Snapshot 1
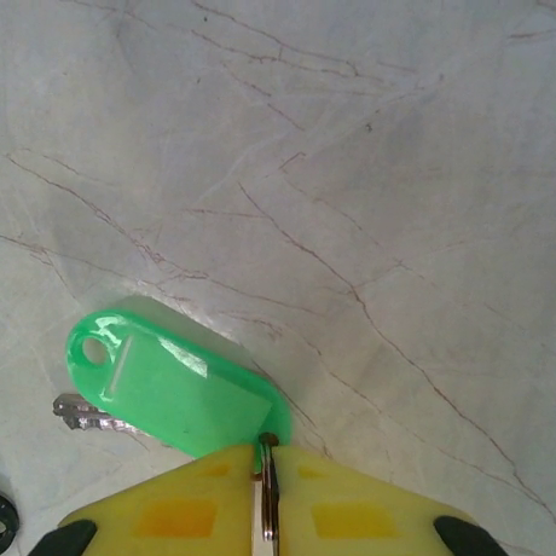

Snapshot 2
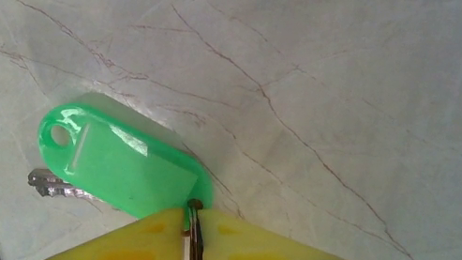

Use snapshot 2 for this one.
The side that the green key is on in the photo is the left.
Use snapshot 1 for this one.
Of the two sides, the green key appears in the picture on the left.
